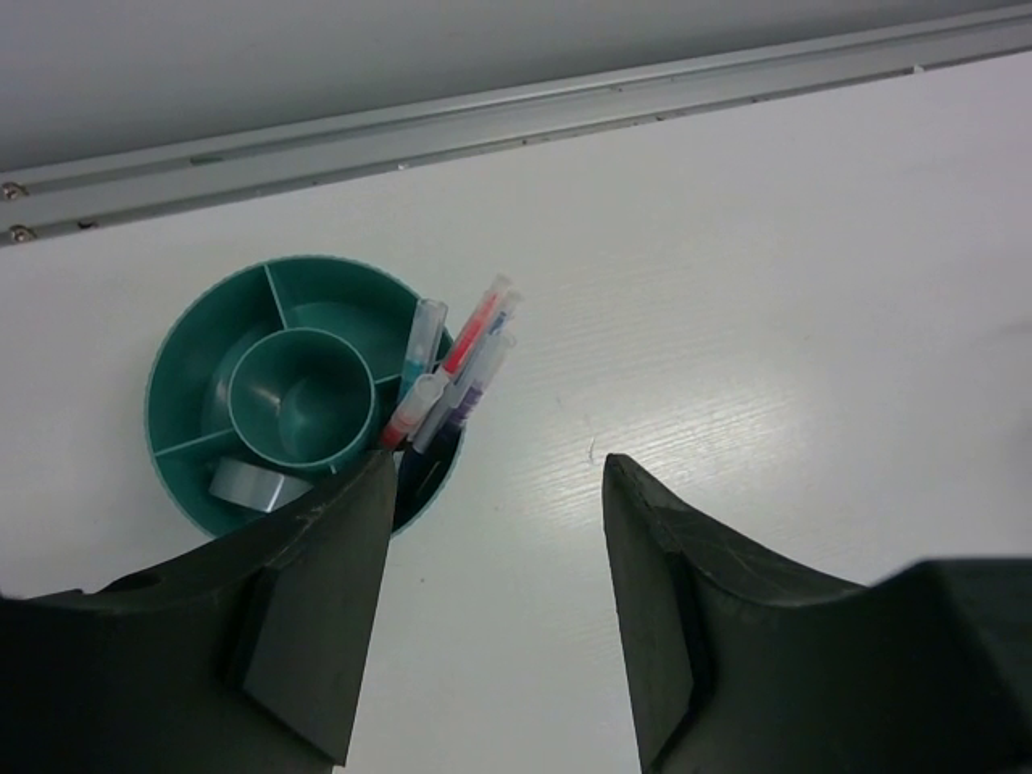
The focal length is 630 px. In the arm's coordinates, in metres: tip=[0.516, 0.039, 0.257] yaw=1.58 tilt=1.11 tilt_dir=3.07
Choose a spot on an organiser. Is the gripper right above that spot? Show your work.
Organiser: pixel (278, 371)
Going straight down, the gripper lands at: (452, 508)
Offset right in the picture ≈ -0.093 m
Offset up in the picture ≈ 0.067 m
Picture right, in the arm's axes = (cos(yaw), sin(yaw)) = (cos(1.58), sin(1.58)) = (-0.009, 1.000)
Picture up, in the arm's axes = (-sin(yaw), cos(yaw)) = (-1.000, -0.009)
Move = offset right × picture right + offset up × picture up = -0.093 × (-0.009, 1.000) + 0.067 × (-1.000, -0.009) = (-0.066, -0.094) m
New position = tip + move = (0.516, 0.039) + (-0.066, -0.094) = (0.450, -0.055) m
Distance to move = √((-0.066)² + (-0.094)²) = 0.115 m
Lined up (within 0.02 m)? 0.115 ≥ 0.02, so no
